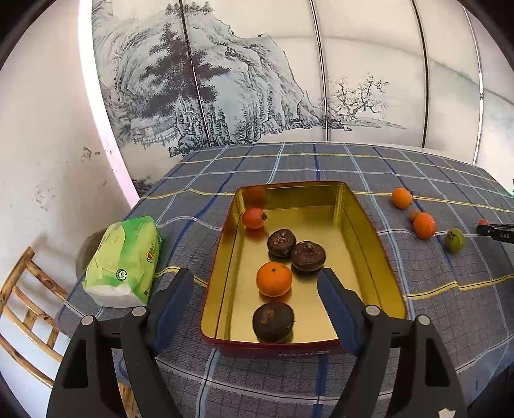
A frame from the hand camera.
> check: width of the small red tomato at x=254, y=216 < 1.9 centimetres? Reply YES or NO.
NO
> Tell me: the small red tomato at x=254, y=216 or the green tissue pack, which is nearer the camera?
the green tissue pack
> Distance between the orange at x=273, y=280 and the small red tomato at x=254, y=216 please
approx. 11.5 centimetres
